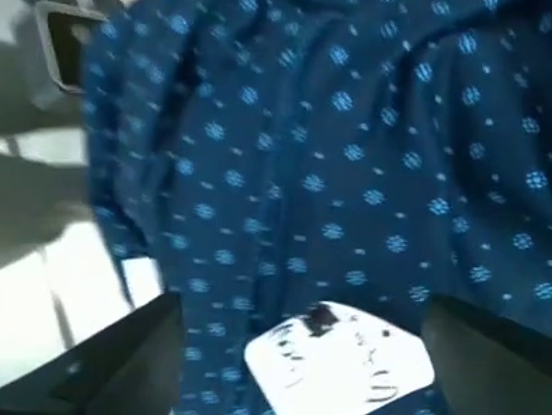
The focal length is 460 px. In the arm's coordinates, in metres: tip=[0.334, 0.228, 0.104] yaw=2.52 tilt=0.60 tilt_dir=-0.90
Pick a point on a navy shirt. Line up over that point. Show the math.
Navy shirt: pixel (378, 142)
Spot straight below the gripper: (362, 280)
Offset right in the image ~ 0.000 m
Offset up in the image ~ 0.039 m
Image right, in the arm's axes = (cos(yaw), sin(yaw)) = (cos(2.52), sin(2.52)) = (-0.813, 0.582)
Image up, in the arm's axes = (-sin(yaw), cos(yaw)) = (-0.582, -0.813)
Move = offset right * image right + offset up * image up = 0.000 * (-0.813, 0.582) + 0.039 * (-0.582, -0.813) = (-0.023, -0.032) m
Target = tip + move = (0.334, 0.228) + (-0.023, -0.032) = (0.311, 0.196) m
Length of the move = sqrt((-0.023)**2 + (-0.032)**2) = 0.039 m
Already lined up (within 0.02 m)? 0.039 >= 0.02, so no
